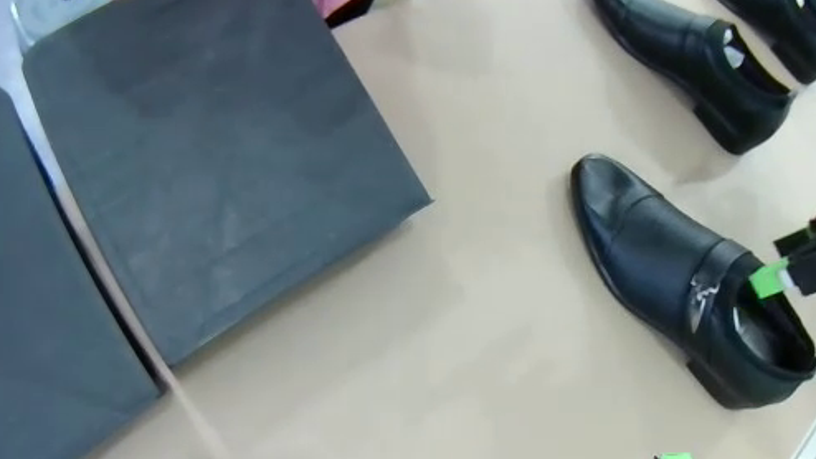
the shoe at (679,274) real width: 9.9 cm
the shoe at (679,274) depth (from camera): 47.2 cm
